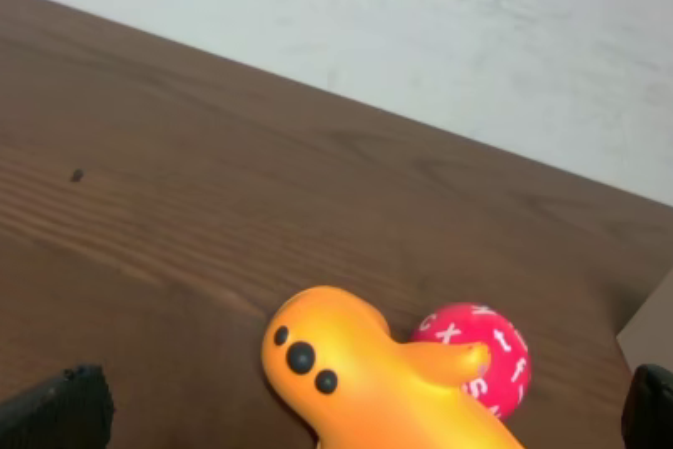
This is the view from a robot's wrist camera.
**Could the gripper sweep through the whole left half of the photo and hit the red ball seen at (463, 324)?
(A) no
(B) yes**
(A)

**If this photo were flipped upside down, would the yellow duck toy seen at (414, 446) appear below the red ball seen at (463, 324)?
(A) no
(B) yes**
(A)

